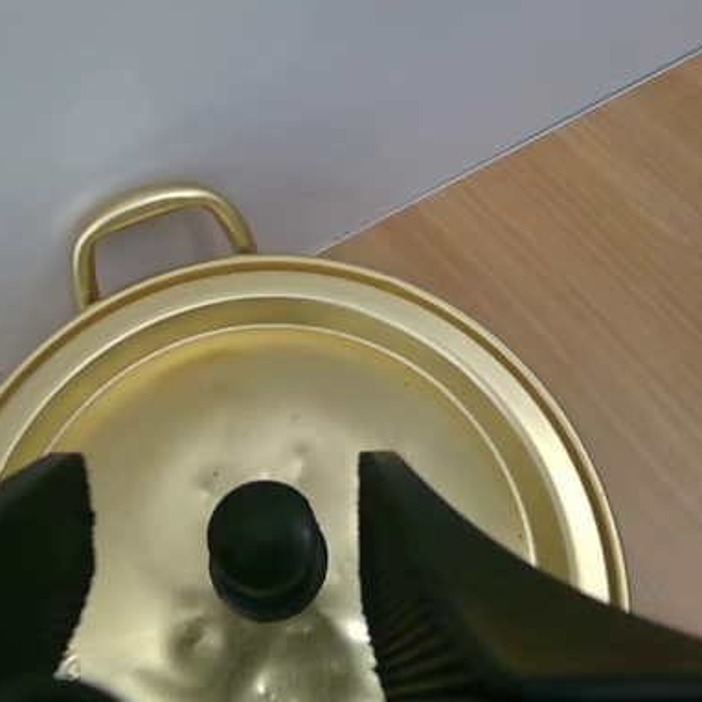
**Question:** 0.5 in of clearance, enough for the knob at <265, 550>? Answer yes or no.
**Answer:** No

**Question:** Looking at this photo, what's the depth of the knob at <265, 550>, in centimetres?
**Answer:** About 14.8 cm

